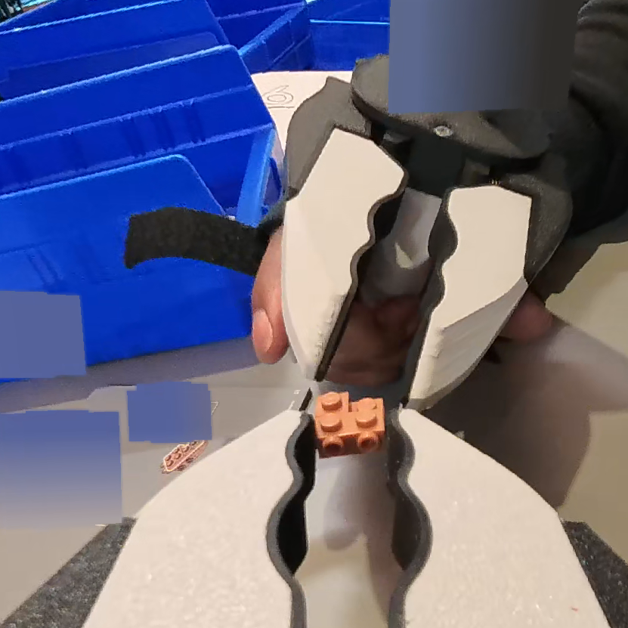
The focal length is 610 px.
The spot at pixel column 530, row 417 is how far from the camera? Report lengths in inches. 9.8in
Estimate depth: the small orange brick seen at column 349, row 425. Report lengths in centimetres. 13.6cm
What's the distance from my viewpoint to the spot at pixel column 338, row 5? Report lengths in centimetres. 103.6cm
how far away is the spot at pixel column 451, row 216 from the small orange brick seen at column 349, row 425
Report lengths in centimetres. 8.8cm
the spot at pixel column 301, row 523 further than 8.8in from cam nope
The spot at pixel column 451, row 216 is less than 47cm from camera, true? yep
